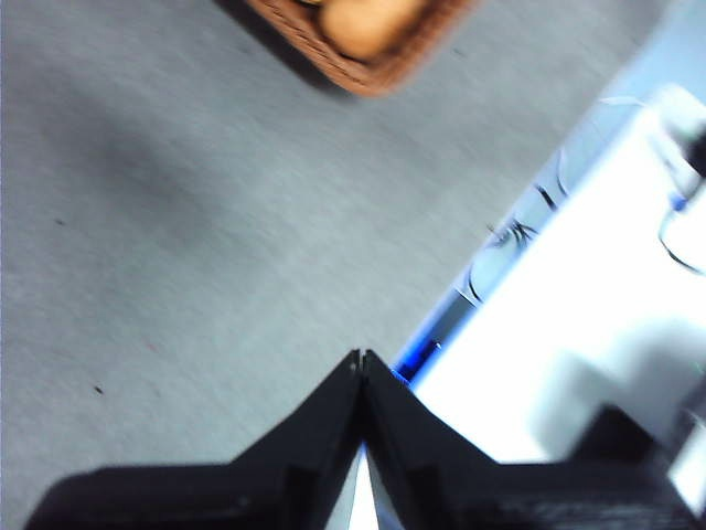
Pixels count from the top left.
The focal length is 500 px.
<question>If I'm looking through this camera, how far away is the basket near (364, 66) in centimeters?</question>
<answer>37.0 centimeters</answer>
<question>From where this photo was taken, how far away is pixel (574, 248) in centimeters?</question>
<answer>43.3 centimeters</answer>
<question>From this vantage point, how far off is pixel (542, 237) in centimeters?</question>
<answer>43.0 centimeters</answer>
<question>Estimate the camera's range to pixel (436, 103). Measure in centimeters.</question>
<answer>43.4 centimeters</answer>
